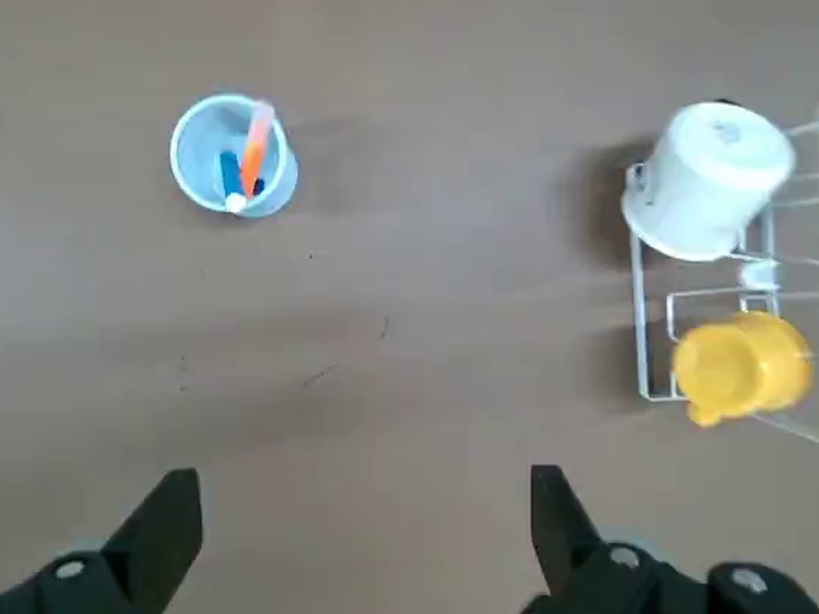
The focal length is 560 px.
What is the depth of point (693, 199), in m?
0.40
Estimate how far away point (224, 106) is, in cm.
43.8
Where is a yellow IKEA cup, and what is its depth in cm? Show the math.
Pixel: (742, 365)
Edge pixels: (678, 380), (808, 349)
Apparent size = √((808 - 678)² + (380 - 349)²) = 134 px
Physical size ≈ 9.6 cm
Depth = focal length × physical size / apparent size = 560 × 9.6 / 134 = 40.1 cm
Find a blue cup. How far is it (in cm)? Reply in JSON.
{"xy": [214, 125], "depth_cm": 45.8}
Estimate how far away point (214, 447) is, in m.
0.53
